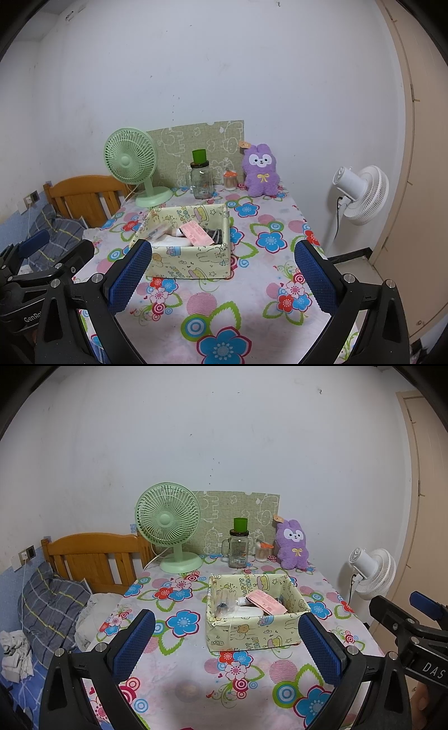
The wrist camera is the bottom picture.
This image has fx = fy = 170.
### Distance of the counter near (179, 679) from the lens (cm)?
24.9 cm

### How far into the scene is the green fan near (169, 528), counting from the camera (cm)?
50.5 cm

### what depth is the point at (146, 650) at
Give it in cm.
30.2 cm

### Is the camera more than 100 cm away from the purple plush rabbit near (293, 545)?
no

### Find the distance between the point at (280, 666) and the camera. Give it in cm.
27.7 cm

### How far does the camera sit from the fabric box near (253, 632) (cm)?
28.4 cm

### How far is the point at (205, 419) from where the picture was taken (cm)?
53.4 cm

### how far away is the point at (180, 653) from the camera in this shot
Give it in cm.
30.8 cm

